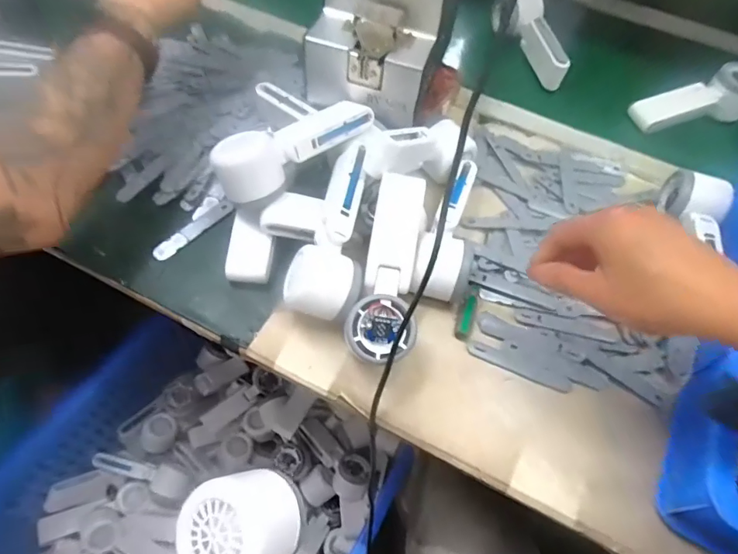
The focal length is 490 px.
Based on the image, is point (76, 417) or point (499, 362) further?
point (76, 417)

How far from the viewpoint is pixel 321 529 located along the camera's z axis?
0.825m

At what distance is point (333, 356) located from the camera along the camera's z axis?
1.447 feet

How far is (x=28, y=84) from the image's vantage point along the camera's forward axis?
20.96 inches

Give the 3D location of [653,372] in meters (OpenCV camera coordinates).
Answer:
(0.254, 0.085, 0.435)

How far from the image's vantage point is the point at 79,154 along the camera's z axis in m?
0.391

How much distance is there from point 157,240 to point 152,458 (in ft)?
1.661

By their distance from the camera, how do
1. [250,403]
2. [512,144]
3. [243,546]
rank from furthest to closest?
1. [250,403]
2. [512,144]
3. [243,546]

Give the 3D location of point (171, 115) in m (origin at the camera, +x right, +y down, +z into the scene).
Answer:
(-0.218, -0.178, 0.538)

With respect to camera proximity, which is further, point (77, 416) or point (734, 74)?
point (77, 416)

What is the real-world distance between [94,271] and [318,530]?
0.593 metres

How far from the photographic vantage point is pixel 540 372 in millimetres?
434

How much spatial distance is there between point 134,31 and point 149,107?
117 mm

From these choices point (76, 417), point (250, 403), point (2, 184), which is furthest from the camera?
point (250, 403)

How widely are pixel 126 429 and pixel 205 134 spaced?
53.0 cm

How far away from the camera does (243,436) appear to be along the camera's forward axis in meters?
0.856

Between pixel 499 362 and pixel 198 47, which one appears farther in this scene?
pixel 198 47

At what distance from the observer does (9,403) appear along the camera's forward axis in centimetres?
69.3

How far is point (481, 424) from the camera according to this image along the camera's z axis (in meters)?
0.413

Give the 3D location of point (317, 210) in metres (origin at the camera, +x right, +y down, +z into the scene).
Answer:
(-0.049, -0.063, 0.461)

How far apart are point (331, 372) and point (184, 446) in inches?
22.20

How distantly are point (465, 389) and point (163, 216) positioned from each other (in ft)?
1.113

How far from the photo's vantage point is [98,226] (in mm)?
480
